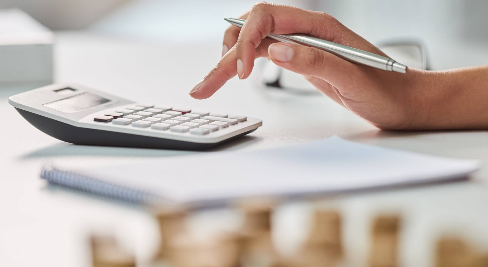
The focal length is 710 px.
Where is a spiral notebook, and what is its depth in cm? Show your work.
Location: (263, 174)
Edge pixels: (44, 177), (477, 163)
Size in pixels = √((477 − 44)² + (177 − 163)²) = 433 px
Actual size ≈ 24.8 cm
Distance from the camera = focal length × actual size / size in pixels = 710 × 24.8 / 433 = 40.7 cm
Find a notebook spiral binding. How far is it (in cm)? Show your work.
Location: (98, 187)
Edge pixels: (41, 172), (166, 200)
Size in pixels = √((166 − 41)² + (200 − 172)²) = 128 px
Actual size ≈ 7.2 cm
Distance from the camera = focal length × actual size / size in pixels = 710 × 7.2 / 128 = 39.9 cm
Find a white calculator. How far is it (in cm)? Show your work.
Location: (124, 121)
Edge pixels: (9, 101), (260, 124)
Size in pixels = √((260 − 9)² + (124 − 101)²) = 252 px
Actual size ≈ 18.2 cm
Distance from the camera = focal length × actual size / size in pixels = 710 × 18.2 / 252 = 51.3 cm
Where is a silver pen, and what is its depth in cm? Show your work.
Location: (335, 49)
Edge pixels: (224, 19), (405, 68)
Size in pixels = √((405 − 224)² + (68 − 19)²) = 188 px
Actual size ≈ 13.9 cm
Distance from the camera = focal length × actual size / size in pixels = 710 × 13.9 / 188 = 52.5 cm
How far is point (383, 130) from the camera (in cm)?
57.1
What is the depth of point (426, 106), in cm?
55.9
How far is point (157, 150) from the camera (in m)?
0.498
